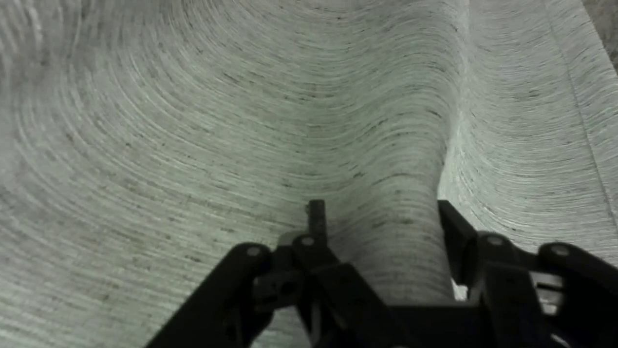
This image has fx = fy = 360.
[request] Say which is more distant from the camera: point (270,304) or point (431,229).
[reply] Point (431,229).
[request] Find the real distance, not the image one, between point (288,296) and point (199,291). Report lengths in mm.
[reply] 32mm.
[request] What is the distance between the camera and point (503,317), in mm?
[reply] 80mm.
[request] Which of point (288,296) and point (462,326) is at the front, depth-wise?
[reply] Point (462,326).
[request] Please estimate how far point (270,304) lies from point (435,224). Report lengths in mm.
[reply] 78mm.
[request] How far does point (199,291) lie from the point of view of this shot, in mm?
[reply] 98mm.
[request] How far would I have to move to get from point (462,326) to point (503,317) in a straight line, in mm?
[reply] 11mm.
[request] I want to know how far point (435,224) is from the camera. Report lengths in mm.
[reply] 152mm.
